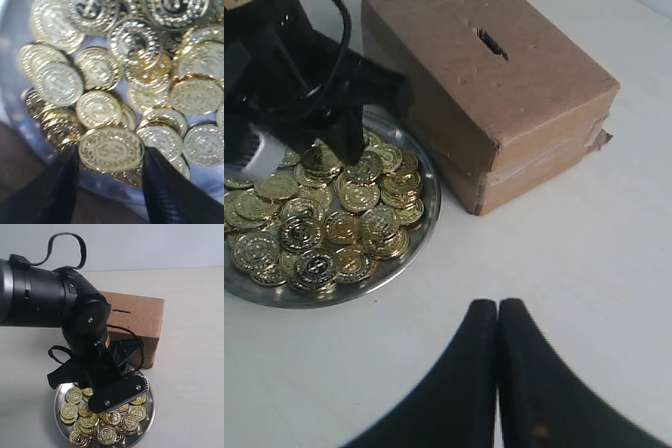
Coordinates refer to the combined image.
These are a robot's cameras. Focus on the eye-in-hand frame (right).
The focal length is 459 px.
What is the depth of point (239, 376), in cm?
31.8
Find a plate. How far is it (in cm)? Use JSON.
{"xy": [418, 229], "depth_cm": 38.7}
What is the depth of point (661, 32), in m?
0.614
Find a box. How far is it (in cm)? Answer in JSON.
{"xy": [504, 103], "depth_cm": 34.9}
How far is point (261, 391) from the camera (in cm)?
31.5
